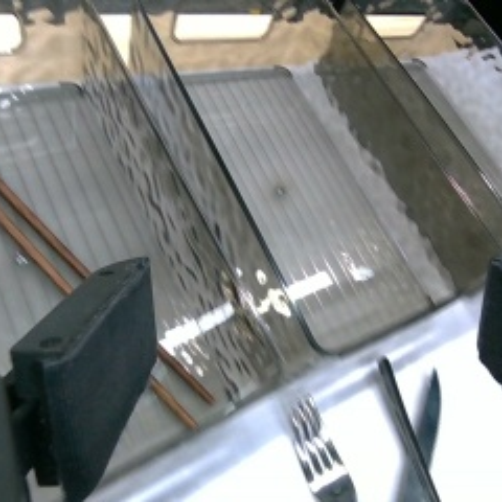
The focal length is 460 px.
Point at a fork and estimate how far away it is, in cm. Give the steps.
Position in the image: (327, 475)
Opposite edges: (299, 463), (333, 447)
Size in the image = √((333 − 299)² + (463 − 447)²) = 38 px
Actual size ≈ 2.2 cm
Distance = focal length × actual size ÷ size in the image = 460 × 2.2 ÷ 38 = 26.6 cm
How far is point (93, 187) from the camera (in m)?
0.29
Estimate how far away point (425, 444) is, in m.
0.28
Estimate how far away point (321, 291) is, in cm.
31.2
